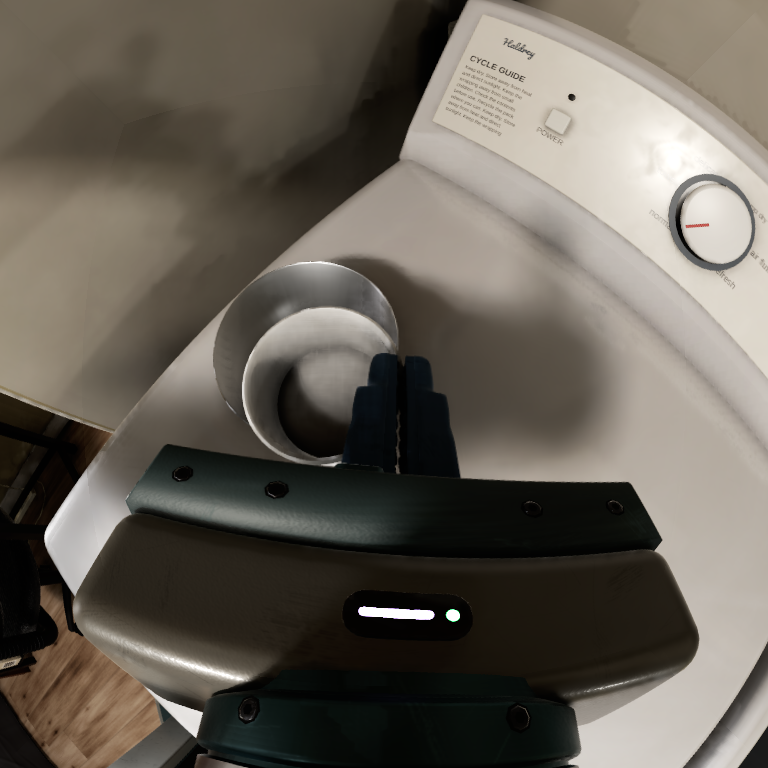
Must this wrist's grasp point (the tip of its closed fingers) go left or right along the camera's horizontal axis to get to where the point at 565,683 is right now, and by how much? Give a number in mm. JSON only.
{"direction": "right", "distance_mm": 20}

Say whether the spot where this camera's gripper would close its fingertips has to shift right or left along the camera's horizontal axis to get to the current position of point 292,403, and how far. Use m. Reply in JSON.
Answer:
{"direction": "left", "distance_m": 0.055}

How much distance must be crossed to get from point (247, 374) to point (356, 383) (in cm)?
5.9

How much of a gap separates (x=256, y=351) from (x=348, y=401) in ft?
0.181

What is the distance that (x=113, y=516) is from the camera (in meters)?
0.257

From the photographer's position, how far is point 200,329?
51.0 cm

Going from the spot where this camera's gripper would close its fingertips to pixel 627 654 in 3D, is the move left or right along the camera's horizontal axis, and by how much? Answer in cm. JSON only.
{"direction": "right", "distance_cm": 3.1}

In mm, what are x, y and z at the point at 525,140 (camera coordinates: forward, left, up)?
(285, -129, 221)

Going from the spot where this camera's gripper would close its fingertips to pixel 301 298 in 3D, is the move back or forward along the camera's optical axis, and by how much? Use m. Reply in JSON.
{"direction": "forward", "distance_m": 0.105}

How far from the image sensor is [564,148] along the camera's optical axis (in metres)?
0.269

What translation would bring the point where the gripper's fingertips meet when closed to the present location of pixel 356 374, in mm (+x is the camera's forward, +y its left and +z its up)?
(41, 21, 1)

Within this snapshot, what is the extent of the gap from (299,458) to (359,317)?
69 millimetres

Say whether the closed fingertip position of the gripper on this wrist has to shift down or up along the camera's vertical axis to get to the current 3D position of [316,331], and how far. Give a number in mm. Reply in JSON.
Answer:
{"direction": "up", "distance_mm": 23}

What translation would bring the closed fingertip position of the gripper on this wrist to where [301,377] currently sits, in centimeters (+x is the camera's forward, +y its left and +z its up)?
(4.2, 5.1, 0.0)

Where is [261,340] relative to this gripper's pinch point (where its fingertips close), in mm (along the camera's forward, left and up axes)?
(10, 64, 17)

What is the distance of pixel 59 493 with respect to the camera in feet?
3.778

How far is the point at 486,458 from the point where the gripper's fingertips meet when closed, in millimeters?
138

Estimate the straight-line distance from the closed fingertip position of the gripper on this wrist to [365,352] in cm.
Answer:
4.7

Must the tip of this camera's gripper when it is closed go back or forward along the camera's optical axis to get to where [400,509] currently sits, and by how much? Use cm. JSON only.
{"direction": "back", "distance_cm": 9.5}

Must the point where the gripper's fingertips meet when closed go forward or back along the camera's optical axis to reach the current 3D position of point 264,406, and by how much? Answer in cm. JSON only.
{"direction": "forward", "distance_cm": 1.9}
